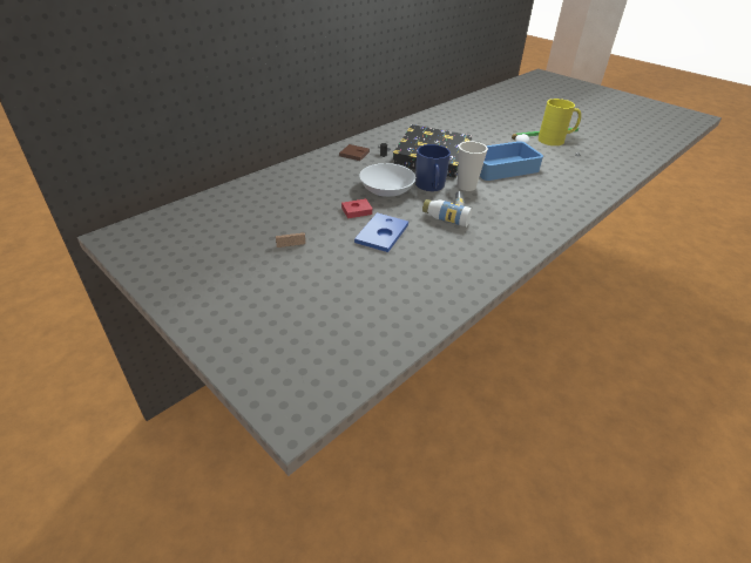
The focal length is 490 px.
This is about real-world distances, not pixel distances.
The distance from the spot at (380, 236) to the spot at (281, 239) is 209 millimetres.
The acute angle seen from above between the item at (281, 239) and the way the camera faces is 73 deg.
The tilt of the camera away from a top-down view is 50 deg.
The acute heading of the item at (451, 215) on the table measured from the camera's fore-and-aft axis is 66 deg.
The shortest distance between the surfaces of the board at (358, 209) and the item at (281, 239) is 129 millimetres.
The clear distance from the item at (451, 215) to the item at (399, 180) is 63 millimetres.
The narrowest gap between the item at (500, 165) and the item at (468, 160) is 35 millimetres.
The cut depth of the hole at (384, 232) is 9 millimetres.
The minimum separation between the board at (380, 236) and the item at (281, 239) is 102 millimetres.
